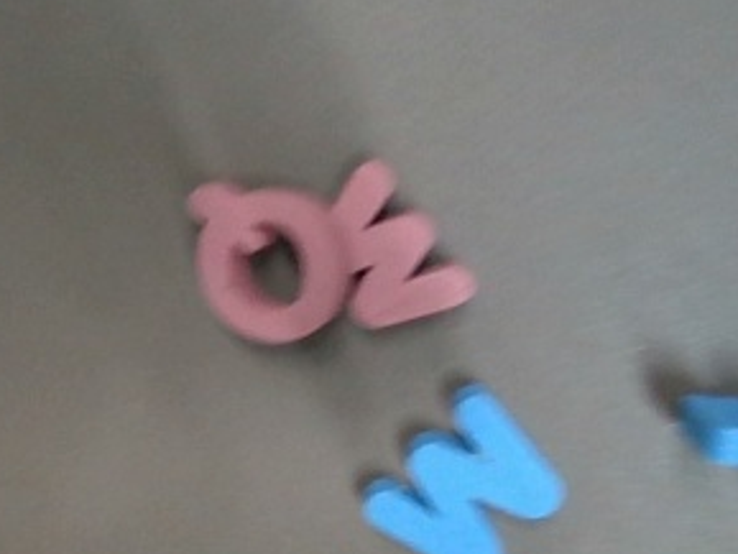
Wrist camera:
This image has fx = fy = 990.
Estimate the camera's range to the letters at (x=458, y=483).

21.7cm

In this picture, how far from the camera is the spot at pixel (x=182, y=31)?

20.7cm

please estimate depth for the spot at pixel (x=248, y=374)

22.1cm

